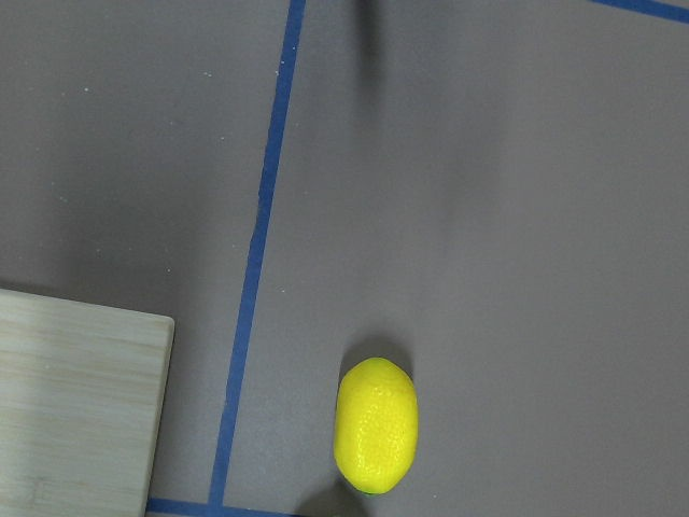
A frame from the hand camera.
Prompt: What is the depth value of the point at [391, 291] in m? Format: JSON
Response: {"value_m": 0.341}

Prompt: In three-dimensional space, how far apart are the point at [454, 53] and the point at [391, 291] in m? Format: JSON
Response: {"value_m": 0.166}

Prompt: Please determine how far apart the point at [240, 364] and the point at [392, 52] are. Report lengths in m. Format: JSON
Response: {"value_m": 0.233}

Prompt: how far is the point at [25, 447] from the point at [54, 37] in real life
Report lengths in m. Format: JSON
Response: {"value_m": 0.263}

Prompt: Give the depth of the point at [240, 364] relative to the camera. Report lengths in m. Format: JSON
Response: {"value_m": 0.336}

